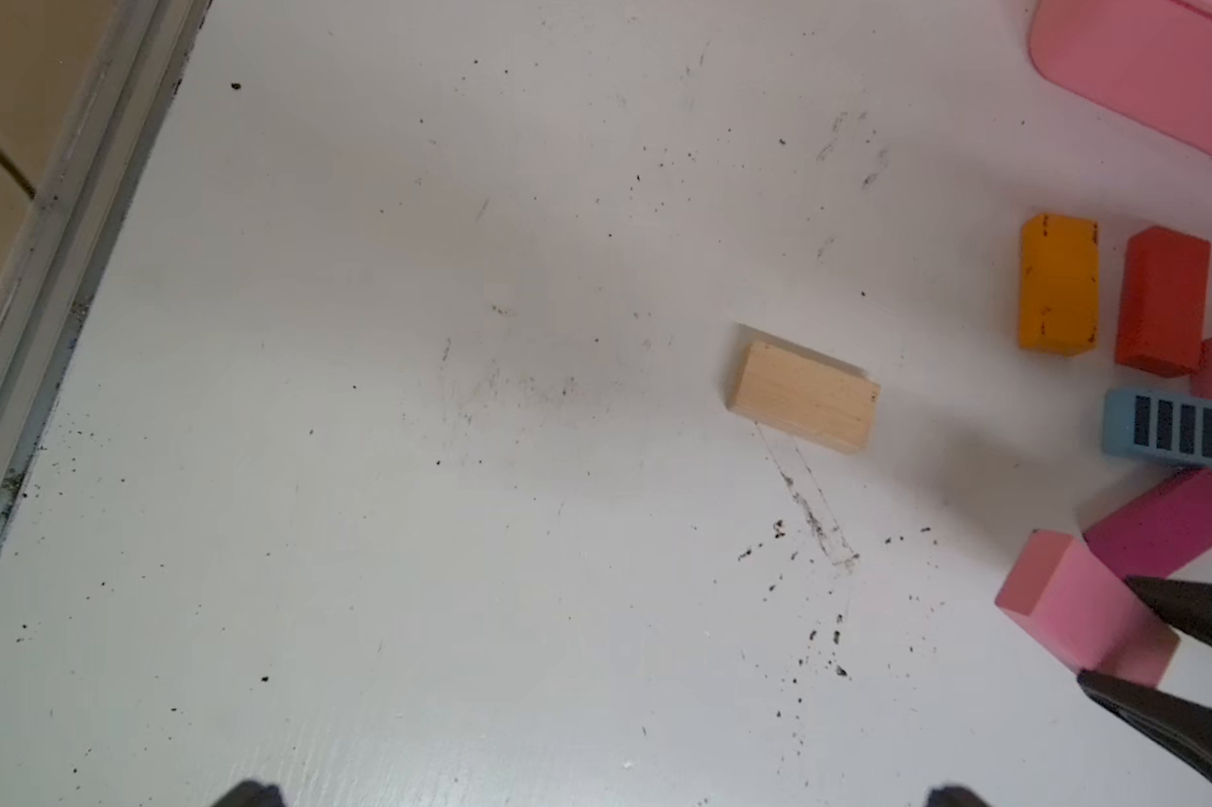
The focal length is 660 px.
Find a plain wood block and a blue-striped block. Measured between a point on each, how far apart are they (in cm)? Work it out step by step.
Plain wood block: pixel (796, 393), depth ≈ 27.8 cm
Blue-striped block: pixel (1161, 426), depth ≈ 28.9 cm
Gap in the image plane ≈ 16.5 cm
Depth gap = 28.9 − 27.8 = 1.1 cm
Total distance = √(gap in the image plane² + depth gap²) = √(16.5² + 1.1²) = 16.5 cm
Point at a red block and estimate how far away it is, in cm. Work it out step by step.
Pixel: (1168, 259)
Edges: (1156, 373), (1171, 230)
Size in pixels = √((1171 − 1156)² + (373 − 230)²) = 144 px
True size ≈ 6.4 cm
Depth = focal length × true size ÷ size in pixels = 660 × 6.4 ÷ 144 = 29.3 cm
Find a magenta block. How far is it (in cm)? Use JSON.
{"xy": [1181, 515], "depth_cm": 28.3}
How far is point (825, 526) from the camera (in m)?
0.28
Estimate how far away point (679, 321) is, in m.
0.29
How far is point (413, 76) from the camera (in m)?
0.30
